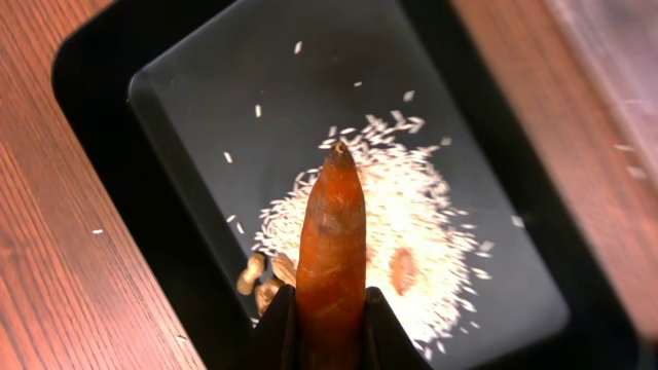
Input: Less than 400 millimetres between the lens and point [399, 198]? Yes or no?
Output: Yes
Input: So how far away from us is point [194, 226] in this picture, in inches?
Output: 8.1 inches
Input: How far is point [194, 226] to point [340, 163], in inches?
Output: 5.9 inches
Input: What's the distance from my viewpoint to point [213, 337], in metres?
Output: 0.185 metres
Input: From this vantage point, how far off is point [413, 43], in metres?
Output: 0.178 metres
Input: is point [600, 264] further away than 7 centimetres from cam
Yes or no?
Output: Yes
